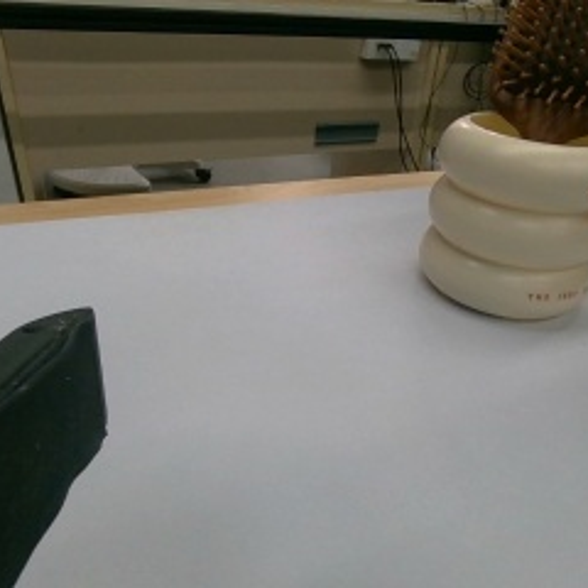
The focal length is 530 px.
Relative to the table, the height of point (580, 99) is 116 millimeters.
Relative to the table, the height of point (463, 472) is 0 millimeters.
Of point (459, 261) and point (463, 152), point (463, 152) is higher.
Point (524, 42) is 139 millimeters above the table.
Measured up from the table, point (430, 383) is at 0 millimeters.
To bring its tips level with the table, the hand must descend 97 millimeters.
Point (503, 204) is 67 millimeters above the table.
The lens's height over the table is 160 millimeters.
